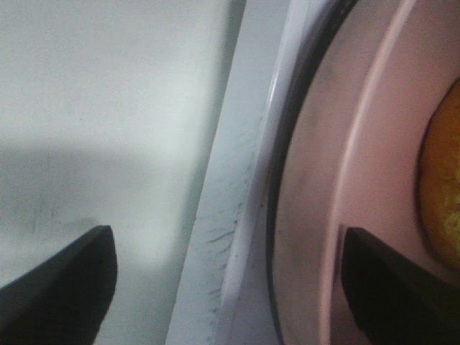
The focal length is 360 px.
Prompt: If the robot picked up the burger near (x=442, y=195), would it need to carry it left or right to reach the pink plate near (x=323, y=180)?
1. right
2. left
Response: 2.

Prompt: Is the pink plate near (x=323, y=180) farther from the camera or closer to it than the burger near (x=442, y=195)?
1. farther
2. closer
Response: 2.

Prompt: which way vertically in the image should the gripper go to move toward the pink plate near (x=323, y=180), down or up?
1. down
2. up
Response: 2.

